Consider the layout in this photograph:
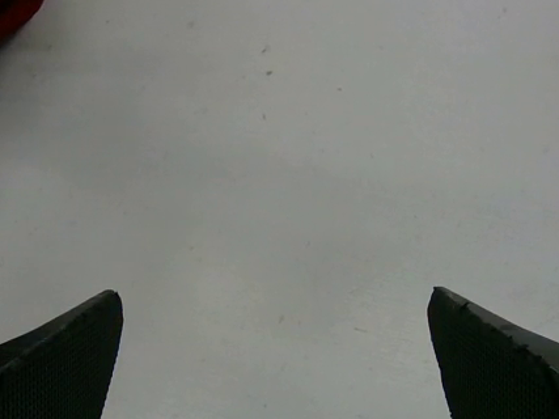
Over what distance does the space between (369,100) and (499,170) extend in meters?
0.127

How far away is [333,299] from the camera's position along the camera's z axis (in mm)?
409

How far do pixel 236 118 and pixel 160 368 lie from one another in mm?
233

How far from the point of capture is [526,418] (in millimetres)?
92

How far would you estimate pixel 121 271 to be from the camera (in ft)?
1.489

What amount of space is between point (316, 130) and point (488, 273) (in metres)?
0.189

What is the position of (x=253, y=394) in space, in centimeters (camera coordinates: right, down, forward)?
(-2.0, 14.4, 39.5)

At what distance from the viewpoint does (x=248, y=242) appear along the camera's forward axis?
0.439 m

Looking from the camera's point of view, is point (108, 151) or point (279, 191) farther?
point (108, 151)

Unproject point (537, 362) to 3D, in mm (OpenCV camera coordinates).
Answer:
(48, 28, 94)

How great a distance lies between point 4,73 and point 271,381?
0.441 metres

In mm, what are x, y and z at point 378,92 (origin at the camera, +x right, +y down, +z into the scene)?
(89, -105, 464)

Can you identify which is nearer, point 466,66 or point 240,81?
point 466,66

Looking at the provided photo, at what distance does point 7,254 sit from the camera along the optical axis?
0.484m

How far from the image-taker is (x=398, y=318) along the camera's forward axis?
39.3cm

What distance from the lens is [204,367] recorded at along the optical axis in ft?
1.345

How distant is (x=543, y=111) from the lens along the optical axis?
428mm

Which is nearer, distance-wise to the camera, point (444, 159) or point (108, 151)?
point (444, 159)

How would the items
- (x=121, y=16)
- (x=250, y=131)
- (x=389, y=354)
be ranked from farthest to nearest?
(x=121, y=16)
(x=250, y=131)
(x=389, y=354)

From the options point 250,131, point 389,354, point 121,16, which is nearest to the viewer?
point 389,354

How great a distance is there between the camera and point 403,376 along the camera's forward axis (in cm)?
37.8

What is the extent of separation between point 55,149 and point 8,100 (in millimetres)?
94

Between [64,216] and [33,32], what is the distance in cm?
23.5
